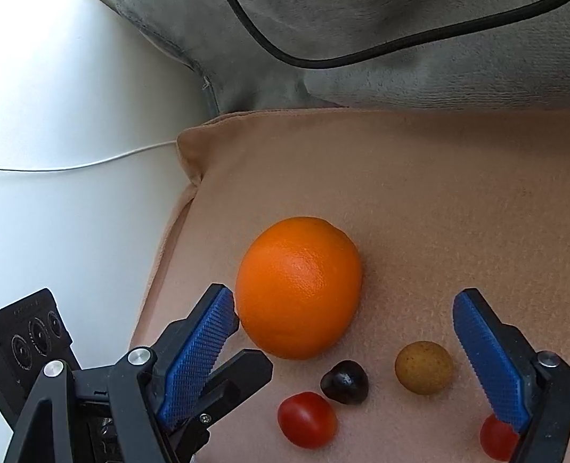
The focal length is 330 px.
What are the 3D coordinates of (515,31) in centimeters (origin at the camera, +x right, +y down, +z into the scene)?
(8.5, -7.6, 8.4)

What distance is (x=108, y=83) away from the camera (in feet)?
0.864

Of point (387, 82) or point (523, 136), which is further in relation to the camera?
point (387, 82)

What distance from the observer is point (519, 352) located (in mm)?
66

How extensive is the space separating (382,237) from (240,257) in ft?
0.400

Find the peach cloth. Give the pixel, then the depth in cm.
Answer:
(526,213), 12.5 cm

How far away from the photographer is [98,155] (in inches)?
10.93

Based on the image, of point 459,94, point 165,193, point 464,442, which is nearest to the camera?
point 464,442

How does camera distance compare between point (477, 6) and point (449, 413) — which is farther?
point (449, 413)

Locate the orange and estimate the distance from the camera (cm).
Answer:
(299, 286), 14.8 cm

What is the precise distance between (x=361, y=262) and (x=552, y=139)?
0.126 metres

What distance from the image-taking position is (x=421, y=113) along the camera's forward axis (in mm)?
177

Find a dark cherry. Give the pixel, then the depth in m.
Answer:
[345, 381], 0.149 m

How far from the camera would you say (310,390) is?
17.9 centimetres

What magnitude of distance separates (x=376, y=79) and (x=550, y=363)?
16.9 cm

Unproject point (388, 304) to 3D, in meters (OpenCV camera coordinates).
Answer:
(0.053, 0.039, 0.164)

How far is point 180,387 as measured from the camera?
0.076 m

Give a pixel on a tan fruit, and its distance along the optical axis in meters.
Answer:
[424, 368], 0.122 meters

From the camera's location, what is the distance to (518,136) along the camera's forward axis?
0.133 meters

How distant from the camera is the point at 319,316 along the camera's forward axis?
0.149m

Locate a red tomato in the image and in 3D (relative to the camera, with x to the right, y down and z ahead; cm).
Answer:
[307,420], at (0.8, 9.8, 15.0)

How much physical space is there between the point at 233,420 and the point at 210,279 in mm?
120
